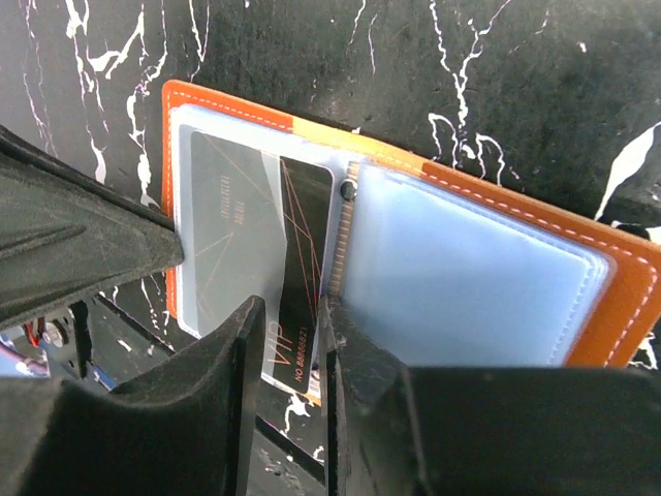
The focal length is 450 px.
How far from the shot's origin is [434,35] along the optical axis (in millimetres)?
108

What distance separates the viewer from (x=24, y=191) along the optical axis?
5.35 inches

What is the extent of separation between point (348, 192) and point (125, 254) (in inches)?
3.37

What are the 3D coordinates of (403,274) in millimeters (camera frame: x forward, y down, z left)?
(123, 7, -20)

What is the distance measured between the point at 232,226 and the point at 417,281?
0.067 metres

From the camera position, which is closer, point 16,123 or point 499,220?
point 499,220

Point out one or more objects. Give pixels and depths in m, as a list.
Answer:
- thin grey plastic card (235, 228): 0.152 m

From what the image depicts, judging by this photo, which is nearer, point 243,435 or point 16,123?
point 243,435

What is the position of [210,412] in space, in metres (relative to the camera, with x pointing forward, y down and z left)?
(0.073, 0.027, 0.020)

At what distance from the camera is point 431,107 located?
11.4 cm

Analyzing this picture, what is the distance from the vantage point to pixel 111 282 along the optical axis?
15.6 cm

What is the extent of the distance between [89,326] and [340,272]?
218 mm

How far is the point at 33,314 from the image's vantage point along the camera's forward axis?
145 millimetres

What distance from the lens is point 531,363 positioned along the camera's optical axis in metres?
0.110

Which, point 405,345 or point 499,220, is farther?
point 405,345

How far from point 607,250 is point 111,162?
7.59 inches

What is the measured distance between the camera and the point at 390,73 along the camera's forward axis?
117 mm

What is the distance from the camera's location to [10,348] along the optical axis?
376mm
